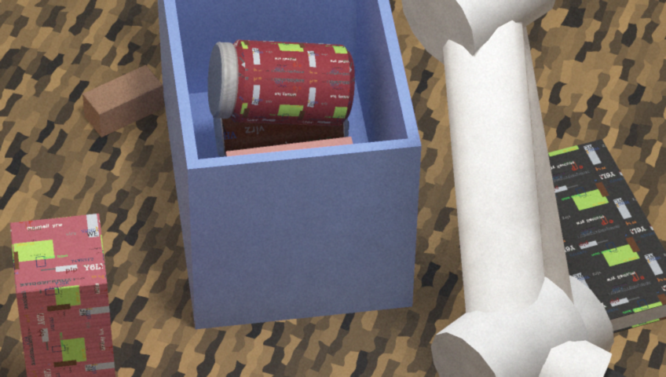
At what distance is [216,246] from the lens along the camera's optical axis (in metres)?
2.206

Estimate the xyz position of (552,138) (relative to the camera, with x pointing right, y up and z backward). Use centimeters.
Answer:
(21.3, 4.9, -244.9)

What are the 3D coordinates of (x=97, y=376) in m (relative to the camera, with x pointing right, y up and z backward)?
(-0.200, -0.160, -2.138)

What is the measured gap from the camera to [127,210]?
2.383m

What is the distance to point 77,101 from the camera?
8.117 ft

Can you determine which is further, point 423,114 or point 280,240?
point 423,114

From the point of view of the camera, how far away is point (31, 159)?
7.952 feet

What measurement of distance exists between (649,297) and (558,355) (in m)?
0.426

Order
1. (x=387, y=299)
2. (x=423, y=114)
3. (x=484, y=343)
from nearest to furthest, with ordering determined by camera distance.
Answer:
(x=484, y=343) → (x=387, y=299) → (x=423, y=114)

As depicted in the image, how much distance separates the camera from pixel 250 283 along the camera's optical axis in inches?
88.62

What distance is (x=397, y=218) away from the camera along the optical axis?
7.259 feet

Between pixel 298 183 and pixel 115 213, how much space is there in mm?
285

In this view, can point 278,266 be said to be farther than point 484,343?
Yes

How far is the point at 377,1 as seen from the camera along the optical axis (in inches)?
89.11

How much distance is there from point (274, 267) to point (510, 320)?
0.405 metres

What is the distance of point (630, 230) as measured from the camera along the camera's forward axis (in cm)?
234.3

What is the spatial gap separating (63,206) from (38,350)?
309 mm
